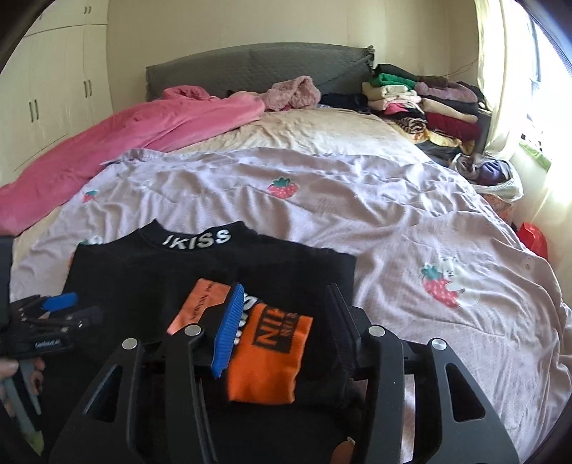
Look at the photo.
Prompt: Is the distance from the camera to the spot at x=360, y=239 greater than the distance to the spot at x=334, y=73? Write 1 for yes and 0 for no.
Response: 0

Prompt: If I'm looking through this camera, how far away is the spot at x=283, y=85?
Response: 135.8 cm

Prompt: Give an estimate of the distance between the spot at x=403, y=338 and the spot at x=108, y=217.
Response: 50.5 cm

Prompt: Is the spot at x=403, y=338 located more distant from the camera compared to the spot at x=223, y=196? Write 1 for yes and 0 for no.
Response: 0

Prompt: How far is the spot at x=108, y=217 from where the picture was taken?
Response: 32.8 cm

